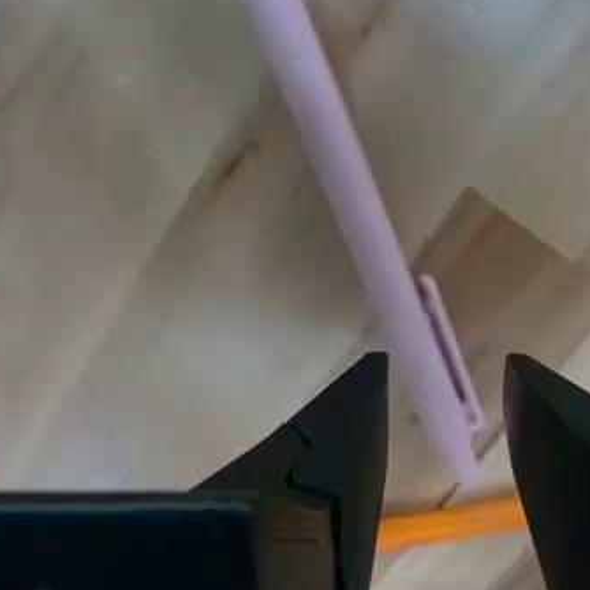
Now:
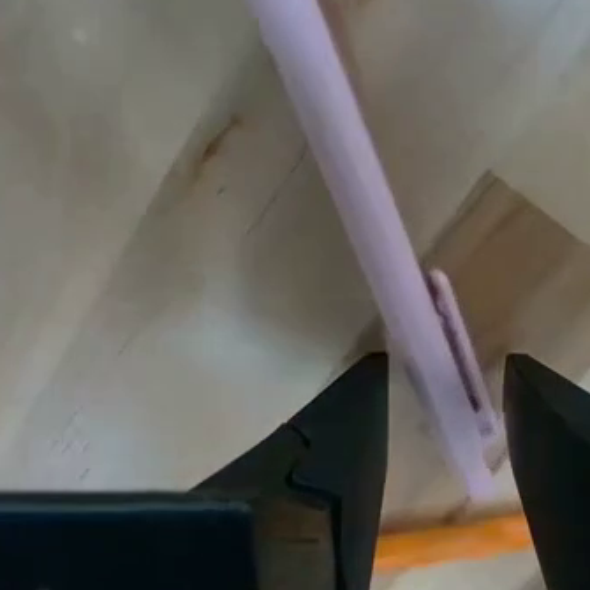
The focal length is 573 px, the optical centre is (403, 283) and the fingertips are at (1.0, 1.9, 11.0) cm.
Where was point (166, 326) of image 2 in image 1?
[184, 326]
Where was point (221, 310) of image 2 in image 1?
[231, 313]
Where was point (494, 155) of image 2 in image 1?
[473, 172]
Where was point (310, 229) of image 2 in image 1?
[314, 240]
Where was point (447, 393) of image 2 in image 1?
[436, 386]
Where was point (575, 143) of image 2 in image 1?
[543, 163]
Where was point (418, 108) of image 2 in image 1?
[407, 135]
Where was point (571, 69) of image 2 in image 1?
[539, 99]
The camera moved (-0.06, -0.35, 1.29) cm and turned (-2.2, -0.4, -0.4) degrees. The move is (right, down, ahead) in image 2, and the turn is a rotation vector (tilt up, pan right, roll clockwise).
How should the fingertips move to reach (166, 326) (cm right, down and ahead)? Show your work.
In image 1: (184, 326)
Lens distortion: small
Corrected for the turn = (184, 326) rotated by (2.2, 0.4, 0.4) degrees = (189, 302)
Disparity in y = 302 − 326 = -24 px
Pixels from centre = 302 − 283 = 19 px
Depth = (focal length × move down − pixels from centre × move ahead) ÷ disparity = (573 × (-0.35) − 19 × 1.29) ÷ (-24) = (-200.55 − 24.51) ÷ (-24) = -225.06 ÷ (-24) = 9.4 cm
Right of the camera = (x − centre x) × depth ÷ focal length = (166 − 403) × 9.4 ÷ 573 = -3.9 cm
Down from the camera = (y − centre y) × depth ÷ focal length = (326 − 283) × 9.4 ÷ 573 = 0.7 cm
From the fingertips = (right, down, depth) − fingertips = (-3.9, 0.7, 9.4) − (1.0, 1.9, 11.0) = (-4.9, -1.2, -1.6) cm
If I closed now, would that point be between the fingertips? maybe
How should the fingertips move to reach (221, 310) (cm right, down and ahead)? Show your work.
In image 1: (231, 313)
Lens distortion: small
Corrected for the turn = (231, 313) rotated by (2.2, 0.4, 0.4) degrees = (235, 290)
Disparity in y = 290 − 310 = -20 px
Pixels from centre = 290 − 283 = 7 px
Depth = (focal length × move down − pixels from centre × move ahead) ÷ disparity = (573 × (-0.35) − 7 × 1.29) ÷ (-20) = (-200.55 − 9.03) ÷ (-20) = -209.58 ÷ (-20) = 10.5 cm
Right of the camera = (x − centre x) × depth ÷ focal length = (221 − 403) × 10.5 ÷ 573 = -3.3 cm
Down from the camera = (y − centre y) × depth ÷ focal length = (310 − 283) × 10.5 ÷ 573 = 0.5 cm
From the fingertips = (right, down, depth) − fingertips = (-3.3, 0.5, 10.5) − (1.0, 1.9, 11.0) = (-4.3, -1.4, -0.5) cm
If I closed now, would that point be between the fingertips? maybe
